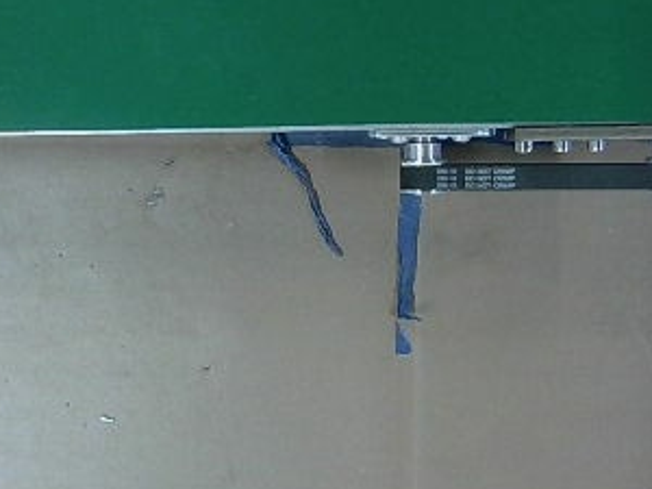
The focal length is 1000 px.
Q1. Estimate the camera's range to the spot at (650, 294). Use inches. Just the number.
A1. 18.4

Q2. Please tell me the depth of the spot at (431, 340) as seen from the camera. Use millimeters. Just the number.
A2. 471

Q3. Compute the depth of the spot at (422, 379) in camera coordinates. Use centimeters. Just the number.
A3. 47.3

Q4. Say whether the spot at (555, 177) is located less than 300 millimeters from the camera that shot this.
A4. nope

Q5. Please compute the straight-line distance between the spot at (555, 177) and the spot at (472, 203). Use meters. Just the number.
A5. 0.068

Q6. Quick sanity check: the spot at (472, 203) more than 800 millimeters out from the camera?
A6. nope

